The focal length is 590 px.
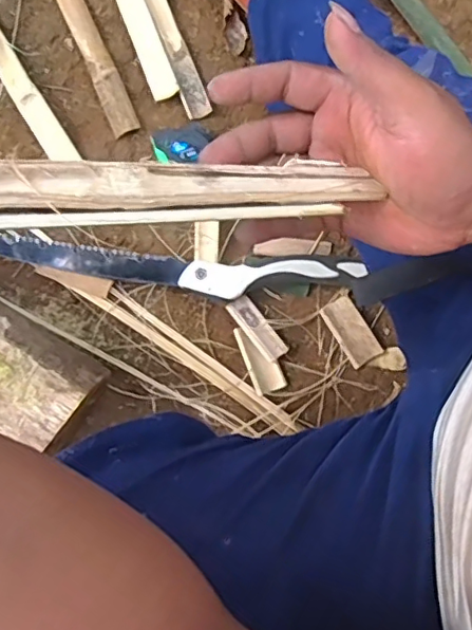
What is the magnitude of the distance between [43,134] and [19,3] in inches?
7.96

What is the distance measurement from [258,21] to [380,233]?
43.5cm

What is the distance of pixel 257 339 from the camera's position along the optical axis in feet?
2.415

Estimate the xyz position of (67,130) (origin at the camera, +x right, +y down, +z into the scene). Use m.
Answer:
(-0.220, -0.242, 0.752)

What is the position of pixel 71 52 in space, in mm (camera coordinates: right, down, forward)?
(-224, -358, 768)

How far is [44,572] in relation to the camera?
215mm

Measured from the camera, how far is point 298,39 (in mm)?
609

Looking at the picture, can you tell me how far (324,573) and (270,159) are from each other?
0.219m

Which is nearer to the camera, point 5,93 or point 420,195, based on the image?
point 420,195

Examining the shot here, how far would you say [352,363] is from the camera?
2.426 ft

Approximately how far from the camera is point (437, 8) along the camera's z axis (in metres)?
0.751

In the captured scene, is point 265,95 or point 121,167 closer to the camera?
point 121,167

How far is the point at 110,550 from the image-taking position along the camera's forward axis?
233 millimetres

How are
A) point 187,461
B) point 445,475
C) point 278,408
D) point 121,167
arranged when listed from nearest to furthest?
point 121,167 → point 445,475 → point 187,461 → point 278,408

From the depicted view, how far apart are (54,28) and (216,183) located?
0.652 metres

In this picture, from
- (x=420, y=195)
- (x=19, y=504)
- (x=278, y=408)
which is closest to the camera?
(x=19, y=504)

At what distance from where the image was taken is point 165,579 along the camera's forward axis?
0.790ft

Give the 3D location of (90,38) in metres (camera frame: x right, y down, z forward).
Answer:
(-0.197, -0.372, 0.756)

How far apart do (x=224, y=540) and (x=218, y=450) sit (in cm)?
6.6

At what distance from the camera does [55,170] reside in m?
0.238

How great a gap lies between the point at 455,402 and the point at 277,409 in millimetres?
410

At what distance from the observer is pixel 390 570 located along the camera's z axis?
334 mm

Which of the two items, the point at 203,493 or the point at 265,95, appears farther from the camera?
the point at 203,493
